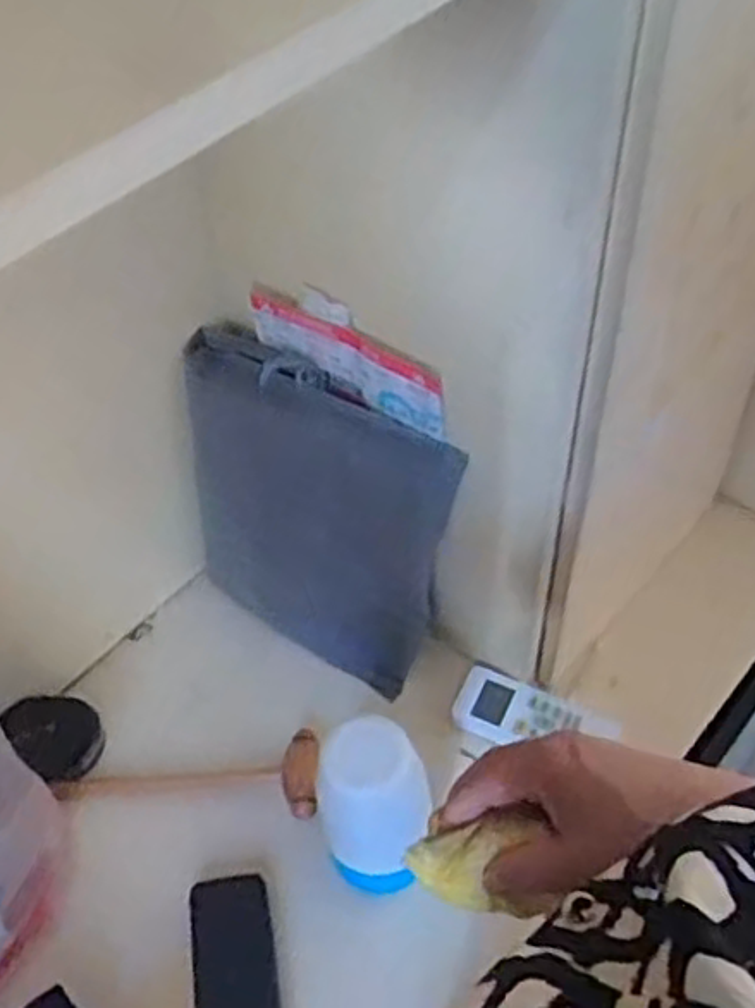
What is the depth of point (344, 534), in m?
0.798
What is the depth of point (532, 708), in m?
0.805
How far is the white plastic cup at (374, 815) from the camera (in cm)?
69.7
